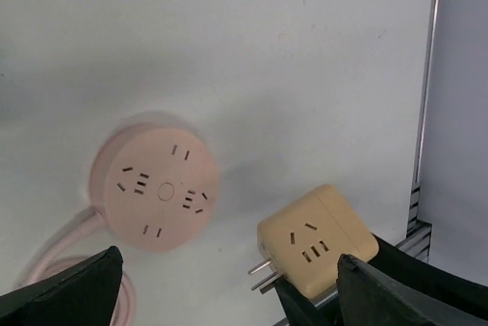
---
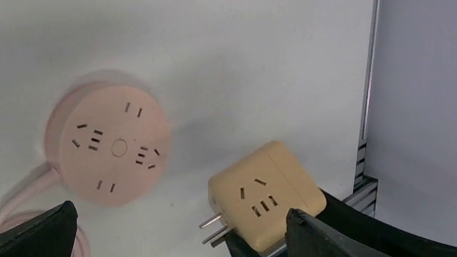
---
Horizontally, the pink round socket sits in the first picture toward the left.
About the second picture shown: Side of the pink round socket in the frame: left.
